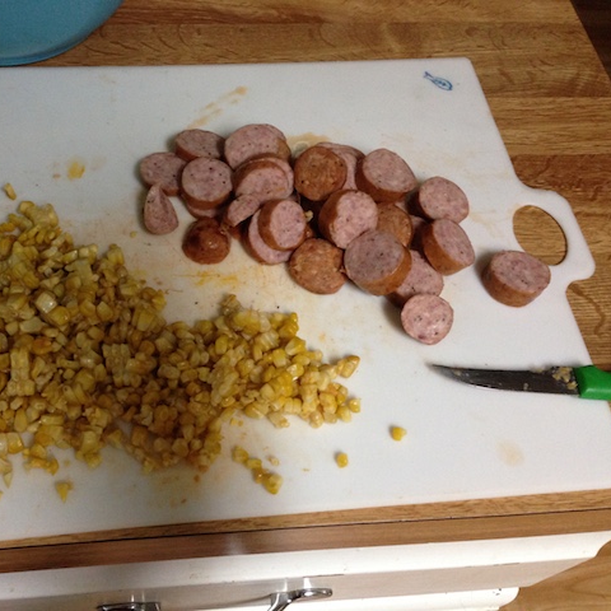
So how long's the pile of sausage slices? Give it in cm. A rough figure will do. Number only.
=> 24
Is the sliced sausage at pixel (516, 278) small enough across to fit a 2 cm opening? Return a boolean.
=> false
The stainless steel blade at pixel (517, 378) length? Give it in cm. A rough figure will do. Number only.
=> 8
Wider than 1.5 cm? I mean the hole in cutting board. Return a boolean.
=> true
